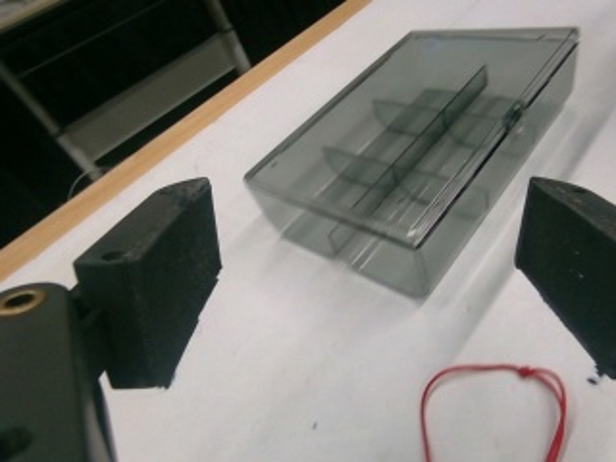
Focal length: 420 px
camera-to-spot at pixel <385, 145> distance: 30.4 centimeters.
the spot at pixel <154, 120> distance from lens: 170.1 centimeters.
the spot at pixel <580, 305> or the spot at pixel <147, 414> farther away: The spot at pixel <147, 414>.
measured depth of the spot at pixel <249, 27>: 178.3 centimeters.
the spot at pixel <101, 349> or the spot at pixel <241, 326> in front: The spot at pixel <101, 349>.
